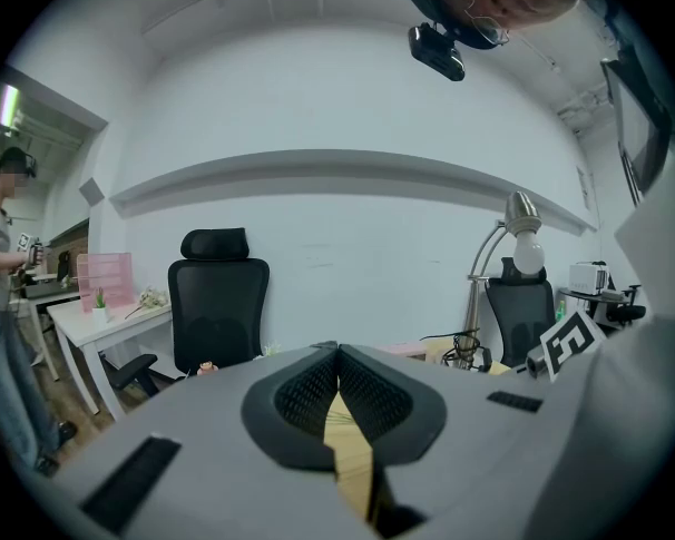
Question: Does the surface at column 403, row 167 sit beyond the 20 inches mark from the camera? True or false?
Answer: True.

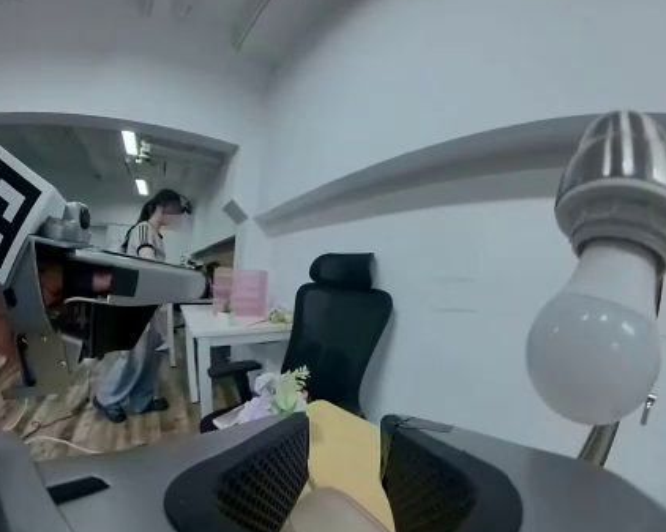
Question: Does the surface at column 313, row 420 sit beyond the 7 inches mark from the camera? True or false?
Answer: True.

